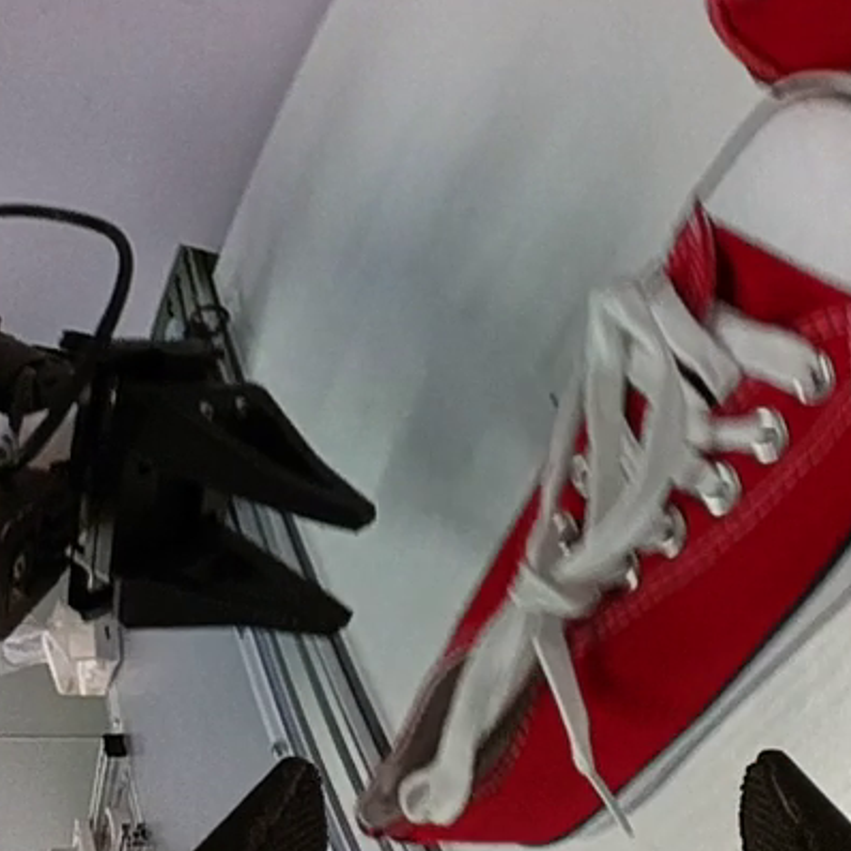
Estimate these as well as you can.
Prompt: does the tool need to go right to center on the shoe at pixel (766, 411)
Return a boolean.
Response: True

Prompt: Along the approach axis only, how far from the fingertips to the shoe at pixel (766, 411), in centimetres?
Response: 7.7

Prompt: For the tool to point directly at the shoe at pixel (766, 411), does it move up or down in the camera picture?
Response: up

